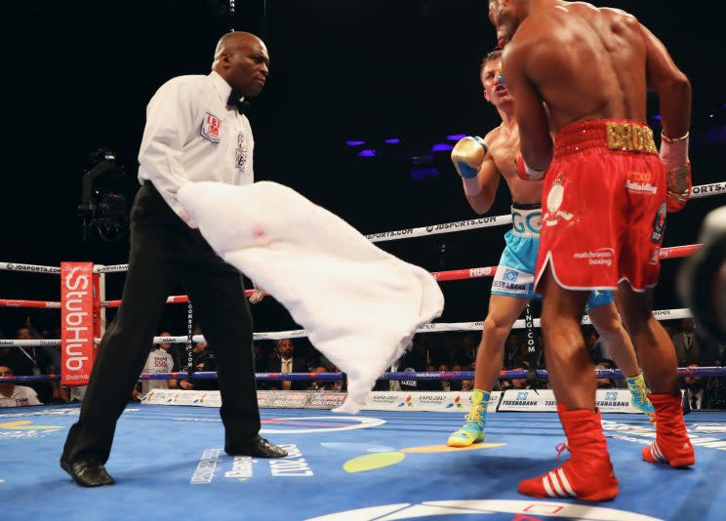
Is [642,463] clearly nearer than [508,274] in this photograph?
Yes

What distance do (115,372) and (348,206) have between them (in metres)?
8.42

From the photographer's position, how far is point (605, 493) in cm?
124

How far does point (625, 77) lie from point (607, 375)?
166 centimetres

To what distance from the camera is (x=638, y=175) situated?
54.9 inches

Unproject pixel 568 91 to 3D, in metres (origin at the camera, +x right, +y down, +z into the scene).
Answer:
(0.47, -0.38, 1.41)

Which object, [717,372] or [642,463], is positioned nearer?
[642,463]

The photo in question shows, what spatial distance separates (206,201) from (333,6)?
623cm

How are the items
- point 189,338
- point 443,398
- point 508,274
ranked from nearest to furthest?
point 508,274 → point 443,398 → point 189,338

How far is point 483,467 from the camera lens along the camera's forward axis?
1.61 m

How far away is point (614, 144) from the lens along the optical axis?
54.6 inches

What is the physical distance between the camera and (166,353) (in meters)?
5.97

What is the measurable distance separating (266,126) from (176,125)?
7424 millimetres

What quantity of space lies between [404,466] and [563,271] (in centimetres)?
67

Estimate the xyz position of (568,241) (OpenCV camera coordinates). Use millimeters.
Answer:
(454, -42, 1366)

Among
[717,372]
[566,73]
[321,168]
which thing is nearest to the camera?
[566,73]

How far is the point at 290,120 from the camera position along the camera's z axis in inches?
352

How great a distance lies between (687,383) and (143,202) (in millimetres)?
4313

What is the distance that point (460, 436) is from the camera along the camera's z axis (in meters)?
1.97

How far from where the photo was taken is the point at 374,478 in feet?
4.89

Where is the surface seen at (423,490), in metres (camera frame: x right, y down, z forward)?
(0.13, 0.51, 1.36)

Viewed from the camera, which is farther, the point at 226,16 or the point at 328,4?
the point at 328,4

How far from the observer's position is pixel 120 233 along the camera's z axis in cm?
552
